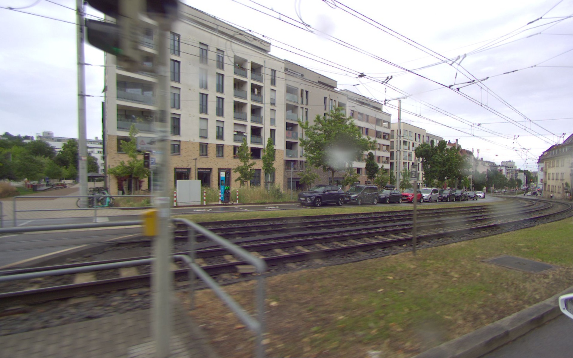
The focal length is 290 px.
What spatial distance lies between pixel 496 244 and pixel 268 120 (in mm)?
39164

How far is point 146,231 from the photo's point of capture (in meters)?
8.82

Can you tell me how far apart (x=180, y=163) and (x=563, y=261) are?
33453 millimetres

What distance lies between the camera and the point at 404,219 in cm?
1345

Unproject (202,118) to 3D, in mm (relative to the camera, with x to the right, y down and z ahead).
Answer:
(-10590, -7321, 35938)

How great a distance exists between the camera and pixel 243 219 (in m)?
11.4

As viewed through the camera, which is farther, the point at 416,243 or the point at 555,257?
the point at 416,243

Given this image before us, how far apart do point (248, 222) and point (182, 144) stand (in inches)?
1005

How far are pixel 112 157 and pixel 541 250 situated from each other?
1255 inches

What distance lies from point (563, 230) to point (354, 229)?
6.61 meters

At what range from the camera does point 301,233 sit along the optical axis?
8746mm

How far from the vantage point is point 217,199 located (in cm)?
2216

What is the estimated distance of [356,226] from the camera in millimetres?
10339

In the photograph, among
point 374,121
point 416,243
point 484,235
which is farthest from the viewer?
point 374,121

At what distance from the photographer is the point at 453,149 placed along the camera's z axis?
54.0m

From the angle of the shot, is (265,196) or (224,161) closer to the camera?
(265,196)

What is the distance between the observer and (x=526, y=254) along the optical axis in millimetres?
5806

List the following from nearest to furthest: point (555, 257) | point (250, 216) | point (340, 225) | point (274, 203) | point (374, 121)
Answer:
point (555, 257) → point (340, 225) → point (250, 216) → point (274, 203) → point (374, 121)

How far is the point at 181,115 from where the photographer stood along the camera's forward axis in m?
33.7

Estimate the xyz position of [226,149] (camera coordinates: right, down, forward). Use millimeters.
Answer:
(-8093, -3937, 38446)

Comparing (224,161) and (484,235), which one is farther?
(224,161)

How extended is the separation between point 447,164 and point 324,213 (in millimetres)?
41770

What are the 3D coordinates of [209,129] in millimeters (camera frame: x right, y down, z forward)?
(-9775, -6181, 36475)
